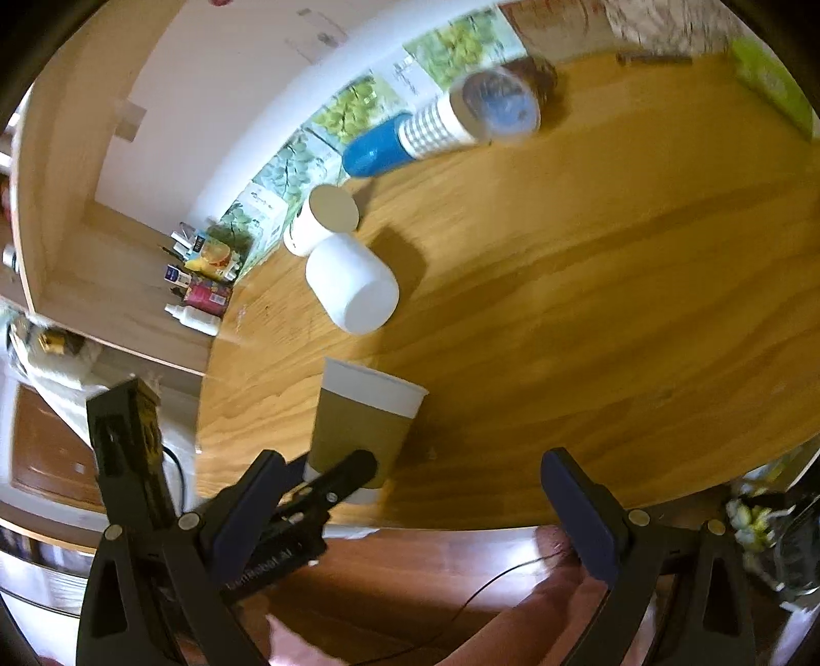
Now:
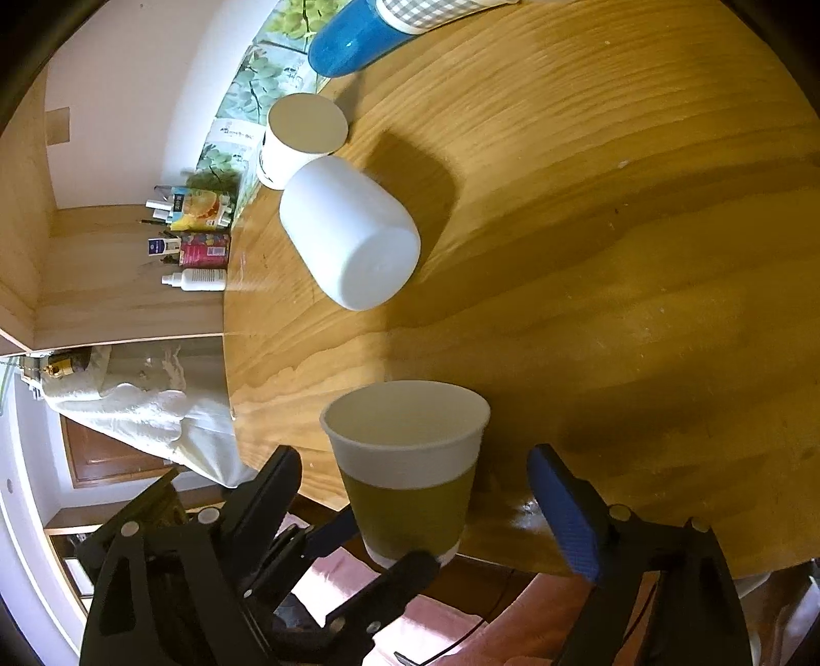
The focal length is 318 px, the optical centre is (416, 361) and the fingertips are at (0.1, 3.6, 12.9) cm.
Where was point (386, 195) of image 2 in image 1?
[382, 263]
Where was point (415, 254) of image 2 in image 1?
[395, 303]
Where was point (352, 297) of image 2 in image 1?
[351, 324]
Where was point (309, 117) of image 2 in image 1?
[336, 205]
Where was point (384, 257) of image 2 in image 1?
[377, 299]
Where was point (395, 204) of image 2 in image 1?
[387, 269]
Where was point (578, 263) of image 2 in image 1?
[491, 305]
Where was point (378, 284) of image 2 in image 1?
[369, 318]
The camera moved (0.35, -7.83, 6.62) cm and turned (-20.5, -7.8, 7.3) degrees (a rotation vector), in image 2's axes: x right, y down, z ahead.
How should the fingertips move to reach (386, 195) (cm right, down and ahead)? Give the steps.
Match in image 1: (382, 263)
Lens distortion: too large to triangulate
Estimated depth ≈ 14.6 cm
Right of the camera ≈ -1.5 cm
Down from the camera ≈ -8.5 cm
From the fingertips = (right, down, depth) − fingertips = (-1.5, -8.5, 14.6) − (0.1, 3.6, 12.9) = (-1.6, -12.1, 1.7) cm
Between the fingers? no
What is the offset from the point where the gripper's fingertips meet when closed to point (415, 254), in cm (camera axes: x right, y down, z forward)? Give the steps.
Match in image 1: (395, 303)
Lens distortion: small
With the camera's turn undone = (395, 303) rotated by (20.5, 7.8, -7.3) degrees = (423, 172)
Shift in y = 172 − 254 = -82 px
Pixels from centre = 172 − 361 = -189 px
Depth = (focal length × move down − pixels from centre × move ahead) / shift = (318 × (-7.83) − (-189) × 6.62) / (-82) = (-2489.94 − (-1251.18)) / (-82) = -1238.76 / (-82) = 15.1 cm
Right of the camera ≈ 0.0 cm
Down from the camera ≈ -5.3 cm
From the fingertips = (right, down, depth) − fingertips = (0.0, -5.3, 15.1) − (0.1, 3.6, 12.9) = (-0.1, -8.9, 2.2) cm
Between the fingers? no
